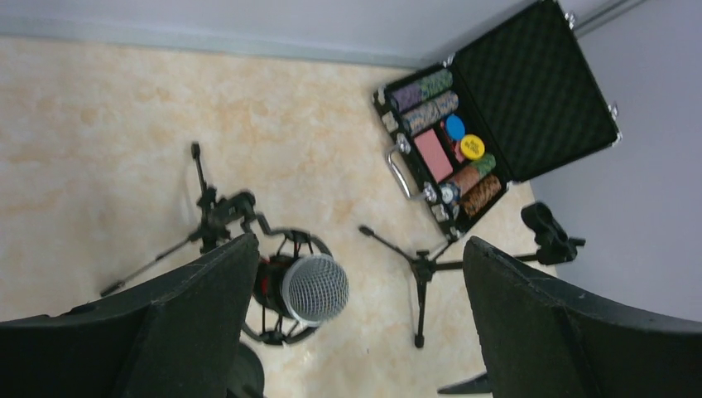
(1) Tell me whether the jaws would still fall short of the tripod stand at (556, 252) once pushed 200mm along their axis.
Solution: No
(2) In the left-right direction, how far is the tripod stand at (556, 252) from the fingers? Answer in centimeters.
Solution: 22.1cm to the right
